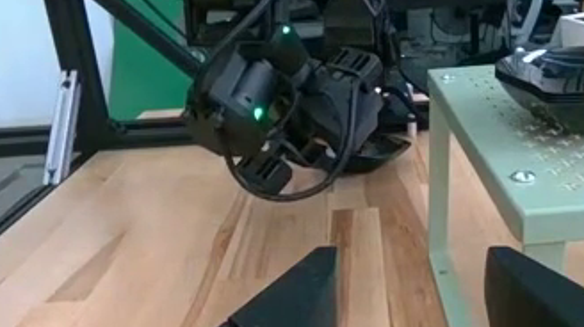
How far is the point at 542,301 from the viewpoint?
77 mm

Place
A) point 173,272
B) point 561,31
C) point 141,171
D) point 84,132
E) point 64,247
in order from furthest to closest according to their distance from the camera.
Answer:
point 84,132
point 141,171
point 561,31
point 64,247
point 173,272

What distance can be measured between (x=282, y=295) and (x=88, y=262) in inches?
18.13

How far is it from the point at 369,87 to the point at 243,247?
183 mm

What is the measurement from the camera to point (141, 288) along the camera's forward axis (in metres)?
0.46

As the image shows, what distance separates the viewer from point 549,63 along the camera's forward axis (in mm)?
266

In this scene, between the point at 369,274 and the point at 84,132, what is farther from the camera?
the point at 84,132

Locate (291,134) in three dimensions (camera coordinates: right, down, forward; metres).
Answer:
(0.001, -0.026, 0.521)

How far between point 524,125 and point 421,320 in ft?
0.55

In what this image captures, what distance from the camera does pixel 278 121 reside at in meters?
0.48

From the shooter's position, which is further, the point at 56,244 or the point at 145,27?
the point at 145,27

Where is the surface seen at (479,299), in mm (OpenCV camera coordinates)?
(129, 94, 387)

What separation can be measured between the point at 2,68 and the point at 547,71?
3216mm

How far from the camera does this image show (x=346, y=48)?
0.59 meters

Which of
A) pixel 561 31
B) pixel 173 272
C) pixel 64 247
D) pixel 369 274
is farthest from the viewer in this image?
pixel 561 31

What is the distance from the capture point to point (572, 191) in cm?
19.3

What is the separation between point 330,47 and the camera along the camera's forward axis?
1.947 ft

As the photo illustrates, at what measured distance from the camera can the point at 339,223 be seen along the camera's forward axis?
0.52 metres

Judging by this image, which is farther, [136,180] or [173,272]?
[136,180]

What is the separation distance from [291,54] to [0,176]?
0.47 meters

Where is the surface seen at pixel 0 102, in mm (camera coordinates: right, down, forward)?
(-1430, -303, 3053)

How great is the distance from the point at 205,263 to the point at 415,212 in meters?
0.19

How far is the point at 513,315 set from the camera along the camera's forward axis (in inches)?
3.41
